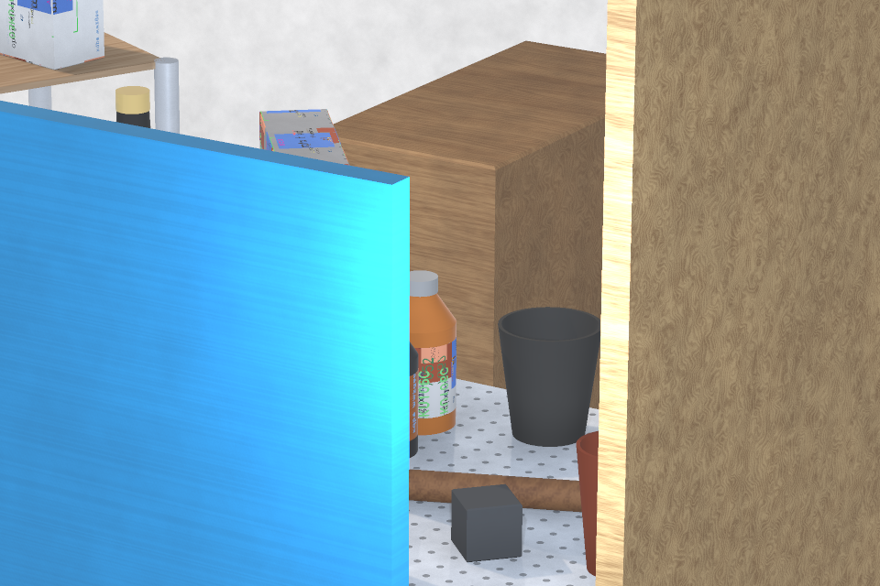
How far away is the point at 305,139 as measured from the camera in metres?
3.075

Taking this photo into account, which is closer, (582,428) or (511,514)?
(511,514)

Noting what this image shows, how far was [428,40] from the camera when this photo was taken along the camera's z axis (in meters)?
5.836

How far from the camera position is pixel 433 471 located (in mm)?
2895

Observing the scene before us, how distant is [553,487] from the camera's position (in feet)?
9.421

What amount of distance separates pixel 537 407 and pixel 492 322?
1.311 m

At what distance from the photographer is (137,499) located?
7.788 ft

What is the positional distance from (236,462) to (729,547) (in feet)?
1.197

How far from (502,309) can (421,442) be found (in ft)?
4.288

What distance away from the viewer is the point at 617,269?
228.0 centimetres

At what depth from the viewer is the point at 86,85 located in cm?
603.6

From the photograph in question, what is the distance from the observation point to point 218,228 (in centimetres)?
227.7

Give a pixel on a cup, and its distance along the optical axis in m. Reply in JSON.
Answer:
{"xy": [549, 372], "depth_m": 2.985}

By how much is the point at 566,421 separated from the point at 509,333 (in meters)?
0.088

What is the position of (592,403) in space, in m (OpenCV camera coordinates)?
(0.190, 0.138, 4.566)

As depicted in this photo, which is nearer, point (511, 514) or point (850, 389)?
point (850, 389)

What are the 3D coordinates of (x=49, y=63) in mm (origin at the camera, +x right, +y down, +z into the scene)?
(-319, -188, 2995)

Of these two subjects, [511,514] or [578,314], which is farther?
[578,314]
